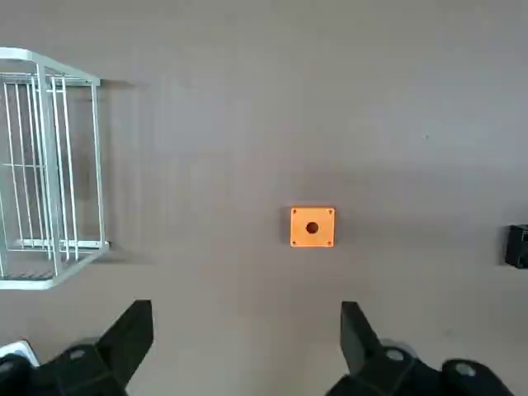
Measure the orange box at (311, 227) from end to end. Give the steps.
True size: about 7.9 cm
Opposite edges: (290, 227), (334, 227)
Size in the image = 334 - 290 = 44 px
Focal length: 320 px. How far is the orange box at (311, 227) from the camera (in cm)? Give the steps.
Distance from the camera = focal length * true size / size in the image = 320 * 7.9 / 44 = 57.5 cm
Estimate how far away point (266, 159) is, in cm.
59.0
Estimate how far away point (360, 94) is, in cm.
57.1
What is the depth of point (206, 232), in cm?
61.2
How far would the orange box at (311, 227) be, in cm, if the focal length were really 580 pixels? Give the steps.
Distance from the camera = focal length * true size / size in the image = 580 * 7.9 / 44 = 104.1 cm
